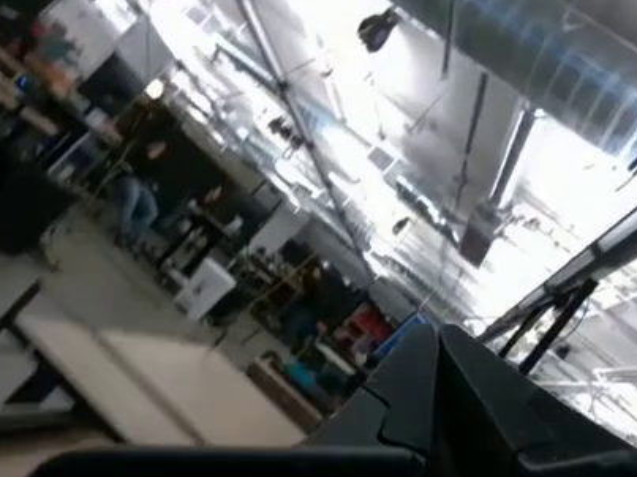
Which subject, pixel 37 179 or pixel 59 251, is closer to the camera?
pixel 37 179

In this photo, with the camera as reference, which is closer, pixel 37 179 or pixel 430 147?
pixel 37 179

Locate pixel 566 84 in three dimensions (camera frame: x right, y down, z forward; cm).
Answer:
(111.0, -69.3, 217.4)

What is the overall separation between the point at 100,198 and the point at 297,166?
1.781m

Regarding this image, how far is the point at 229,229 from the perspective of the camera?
4.943 metres

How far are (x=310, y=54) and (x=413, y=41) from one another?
3.905 ft

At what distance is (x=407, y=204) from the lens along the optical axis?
4.831 metres

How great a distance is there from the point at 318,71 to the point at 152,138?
5.409 ft

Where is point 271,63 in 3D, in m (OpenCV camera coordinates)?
(-0.391, -1.529, 4.662)

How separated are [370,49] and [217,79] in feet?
5.942

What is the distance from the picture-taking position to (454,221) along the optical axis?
15.362 ft

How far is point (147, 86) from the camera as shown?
4606 mm

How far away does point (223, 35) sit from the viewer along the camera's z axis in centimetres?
473.1

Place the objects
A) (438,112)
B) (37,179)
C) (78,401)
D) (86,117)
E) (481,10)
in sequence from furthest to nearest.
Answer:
(86,117)
(438,112)
(37,179)
(481,10)
(78,401)

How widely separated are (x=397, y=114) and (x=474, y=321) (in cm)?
209.2

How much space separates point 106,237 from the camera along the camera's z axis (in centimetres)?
492.9

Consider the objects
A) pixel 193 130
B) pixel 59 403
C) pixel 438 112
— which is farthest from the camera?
pixel 193 130

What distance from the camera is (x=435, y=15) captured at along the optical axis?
98.96 inches

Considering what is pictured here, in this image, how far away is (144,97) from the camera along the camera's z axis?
489.7 centimetres

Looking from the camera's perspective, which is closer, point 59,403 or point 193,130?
point 59,403

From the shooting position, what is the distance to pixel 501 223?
13.137ft

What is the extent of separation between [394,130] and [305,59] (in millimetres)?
955

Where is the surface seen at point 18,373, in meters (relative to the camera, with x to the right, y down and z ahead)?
(-1.342, 0.617, 2.507)
